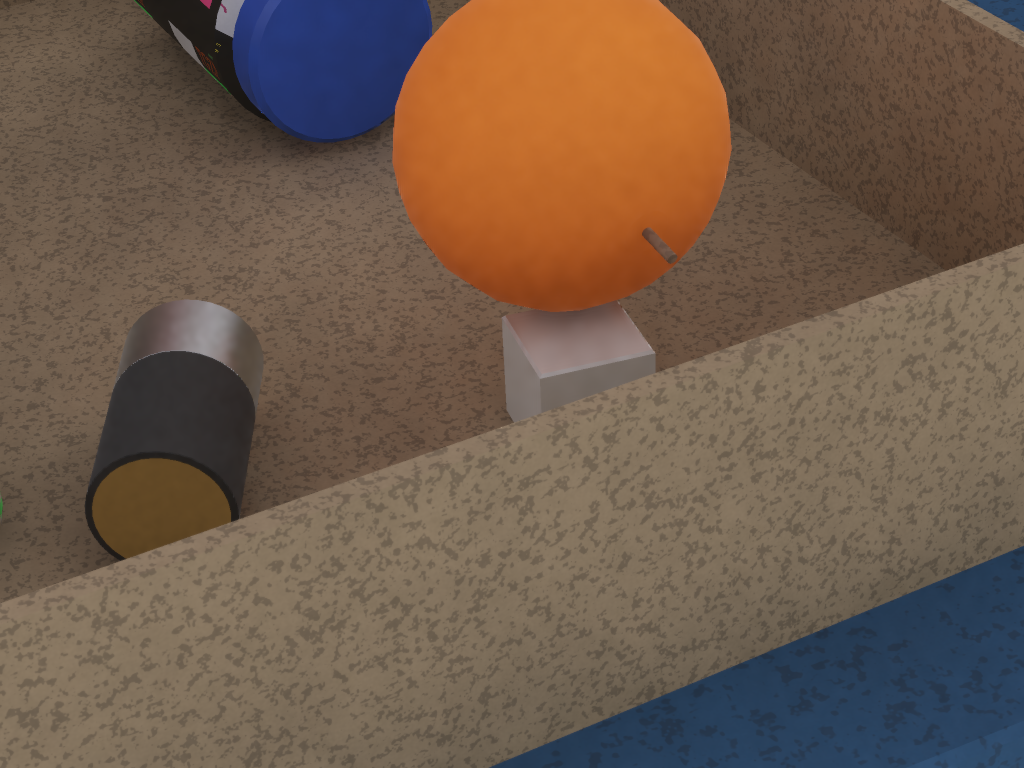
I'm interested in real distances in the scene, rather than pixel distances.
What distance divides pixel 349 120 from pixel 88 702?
0.29 metres

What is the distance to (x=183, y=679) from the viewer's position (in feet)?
1.31

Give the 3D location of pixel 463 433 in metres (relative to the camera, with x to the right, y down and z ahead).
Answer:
(-0.011, 0.012, 0.539)

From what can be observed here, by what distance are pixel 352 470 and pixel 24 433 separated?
0.08 meters

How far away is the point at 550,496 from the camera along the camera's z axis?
422 mm

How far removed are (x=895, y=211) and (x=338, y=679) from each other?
0.25 m

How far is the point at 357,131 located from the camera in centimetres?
65.6

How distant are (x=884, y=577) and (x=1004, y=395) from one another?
0.05m

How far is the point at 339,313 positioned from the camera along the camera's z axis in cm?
58.5

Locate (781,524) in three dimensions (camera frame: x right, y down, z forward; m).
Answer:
(0.054, 0.028, 0.457)

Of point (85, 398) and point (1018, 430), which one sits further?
point (85, 398)

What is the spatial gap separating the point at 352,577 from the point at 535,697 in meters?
0.06

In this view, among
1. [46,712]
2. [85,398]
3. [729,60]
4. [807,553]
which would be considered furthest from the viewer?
[729,60]

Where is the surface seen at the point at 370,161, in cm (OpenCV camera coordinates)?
(-4.0, -6.3, 65.2)

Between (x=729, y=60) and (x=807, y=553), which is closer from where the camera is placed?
(x=807, y=553)

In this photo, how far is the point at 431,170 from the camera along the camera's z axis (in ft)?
1.63

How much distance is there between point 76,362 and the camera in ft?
1.88

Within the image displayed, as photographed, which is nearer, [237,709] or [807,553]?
[237,709]

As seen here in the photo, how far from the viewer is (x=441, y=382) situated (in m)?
0.56

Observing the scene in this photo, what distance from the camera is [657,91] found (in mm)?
488

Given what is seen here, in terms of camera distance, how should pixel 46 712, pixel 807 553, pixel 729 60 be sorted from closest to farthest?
pixel 46 712, pixel 807 553, pixel 729 60

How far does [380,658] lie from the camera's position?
42.1cm

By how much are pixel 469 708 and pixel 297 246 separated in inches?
8.18
